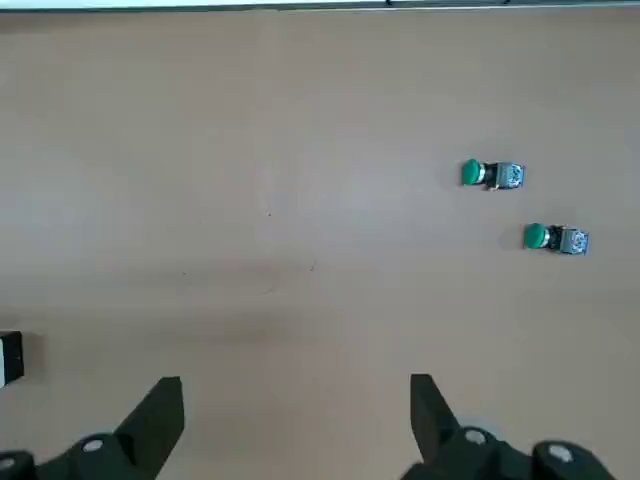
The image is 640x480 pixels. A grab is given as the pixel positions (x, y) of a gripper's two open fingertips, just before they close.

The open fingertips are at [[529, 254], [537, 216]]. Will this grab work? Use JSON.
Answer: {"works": true}

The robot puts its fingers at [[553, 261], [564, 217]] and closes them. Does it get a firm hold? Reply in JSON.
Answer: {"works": true}

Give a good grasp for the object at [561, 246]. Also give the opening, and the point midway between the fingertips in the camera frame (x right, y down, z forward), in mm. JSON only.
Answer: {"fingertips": [[551, 257], [559, 219]], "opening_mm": 58, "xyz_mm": [352, -5, 578]}

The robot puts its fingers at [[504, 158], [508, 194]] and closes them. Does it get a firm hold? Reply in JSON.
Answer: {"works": true}

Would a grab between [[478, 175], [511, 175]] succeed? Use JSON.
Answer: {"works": false, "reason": "too_narrow"}

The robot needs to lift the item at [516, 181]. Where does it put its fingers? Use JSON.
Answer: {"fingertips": [[490, 192], [499, 159]]}

